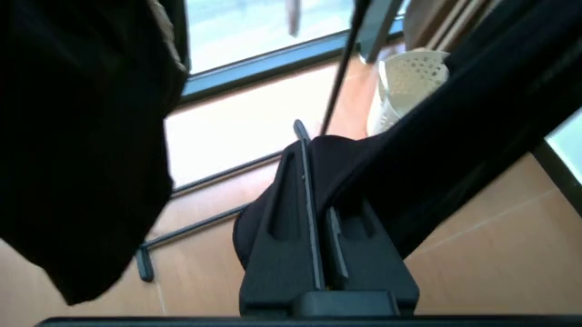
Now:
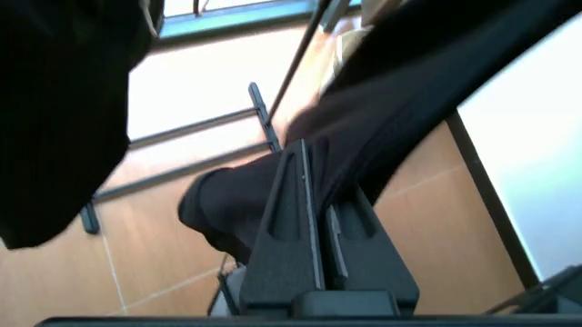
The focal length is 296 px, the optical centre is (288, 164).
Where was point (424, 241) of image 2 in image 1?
[517, 285]
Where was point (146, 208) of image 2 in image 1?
[198, 254]
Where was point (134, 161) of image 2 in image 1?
[185, 206]
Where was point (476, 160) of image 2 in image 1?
[574, 182]
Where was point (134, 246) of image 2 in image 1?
[186, 294]
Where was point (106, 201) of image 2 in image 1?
[160, 247]
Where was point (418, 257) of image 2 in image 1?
[513, 306]
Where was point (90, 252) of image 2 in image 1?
[145, 301]
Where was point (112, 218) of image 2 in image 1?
[165, 265]
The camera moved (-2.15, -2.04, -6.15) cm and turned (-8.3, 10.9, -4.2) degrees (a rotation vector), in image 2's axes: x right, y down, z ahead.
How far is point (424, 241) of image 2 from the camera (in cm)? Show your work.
In image 1: (517, 285)
Lens distortion: small
Without the rotation = (517, 285) rotated by (8.3, -10.9, 4.2) degrees = (424, 239)
Parallax in y = 239 - 241 = -2 px, too small to triangulate
Depth by eye ≈ 129.0 cm
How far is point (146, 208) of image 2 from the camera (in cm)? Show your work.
In image 1: (198, 254)
Lens distortion: small
Without the rotation = (198, 254) rotated by (8.3, -10.9, 4.2) degrees = (131, 205)
Parallax in x = 131 - 146 = -15 px
Pixels from centre = 131 - 288 = -157 px
Depth = (focal length × move right - pixels from centre × move ahead) / parallax = (296 × (-2.15) - (-157) × (-6.15)) / (-15) = (-636.4 - 965.55) / (-15) = -1601.95 / (-15) = 106.8 cm
